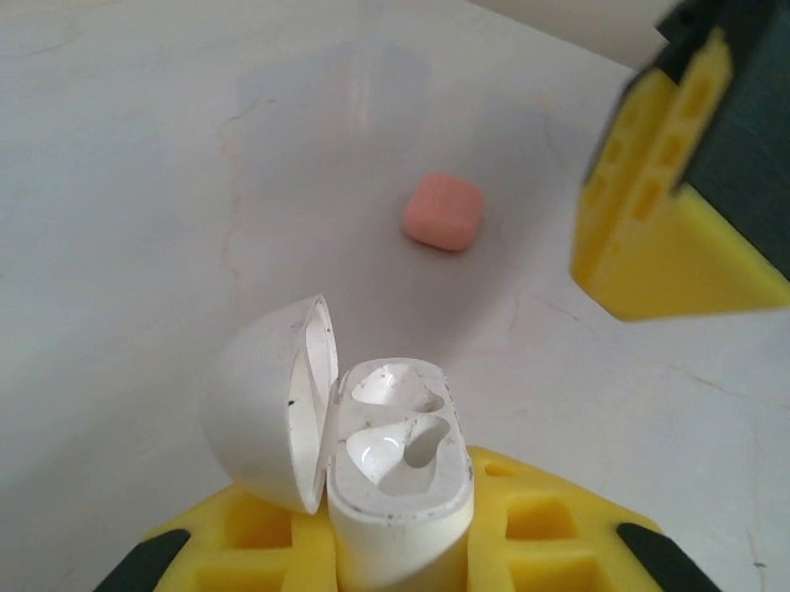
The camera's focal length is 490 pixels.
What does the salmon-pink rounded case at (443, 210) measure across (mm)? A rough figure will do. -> Maybe 46 mm.
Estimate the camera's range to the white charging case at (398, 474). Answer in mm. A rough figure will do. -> Approximately 69 mm.
